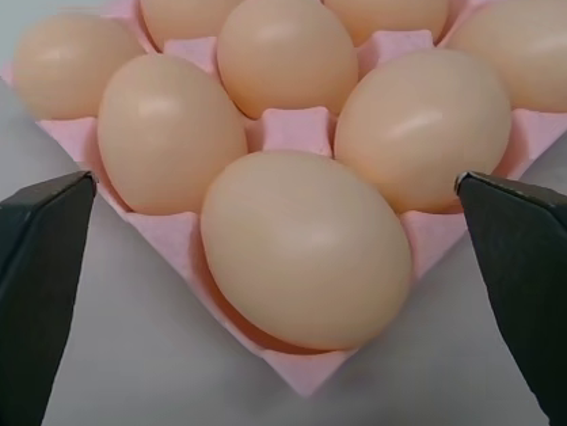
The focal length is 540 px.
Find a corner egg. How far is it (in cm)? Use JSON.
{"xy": [303, 247], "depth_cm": 10.1}
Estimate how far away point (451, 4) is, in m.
0.178
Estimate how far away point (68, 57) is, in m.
0.152
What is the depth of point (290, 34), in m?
0.147
